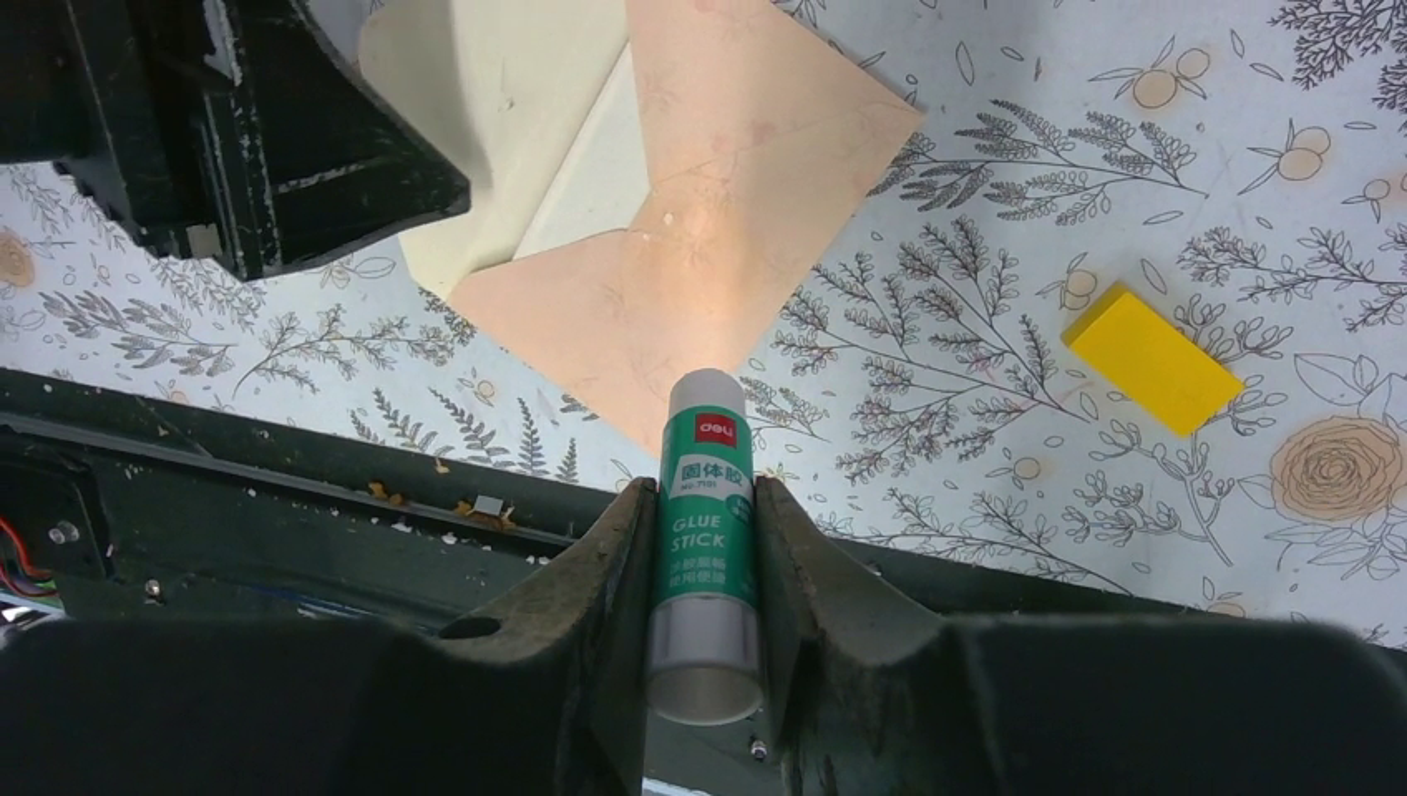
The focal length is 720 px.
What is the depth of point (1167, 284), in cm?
23.1
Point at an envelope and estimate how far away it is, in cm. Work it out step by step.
Position in the image: (647, 302)
Edges: (579, 131), (793, 288)
Apparent size = √((793 − 579)² + (288 − 131)²) = 265 px
Physical size ≈ 9.5 cm
Depth = focal length × physical size ÷ apparent size = 720 × 9.5 ÷ 265 = 25.8 cm
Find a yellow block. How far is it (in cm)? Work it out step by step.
Position in the image: (1120, 339)
Edges: (1089, 310), (1213, 412)
Apparent size = √((1213 − 1089)² + (412 − 310)²) = 161 px
Physical size ≈ 5.2 cm
Depth = focal length × physical size ÷ apparent size = 720 × 5.2 ÷ 161 = 23.3 cm
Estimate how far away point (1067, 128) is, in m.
0.222
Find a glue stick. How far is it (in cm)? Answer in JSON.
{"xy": [701, 664], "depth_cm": 10.8}
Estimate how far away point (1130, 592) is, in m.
0.273
